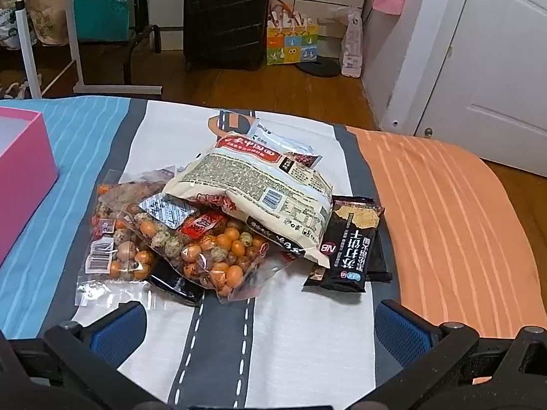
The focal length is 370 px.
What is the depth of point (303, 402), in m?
0.289
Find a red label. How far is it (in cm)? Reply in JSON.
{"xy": [237, 143], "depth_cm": 42.8}
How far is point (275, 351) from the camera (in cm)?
32.1
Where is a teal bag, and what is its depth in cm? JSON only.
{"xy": [102, 18], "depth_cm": 128.3}
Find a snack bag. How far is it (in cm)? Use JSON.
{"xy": [259, 185], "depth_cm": 37.9}
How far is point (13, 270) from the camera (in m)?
0.353
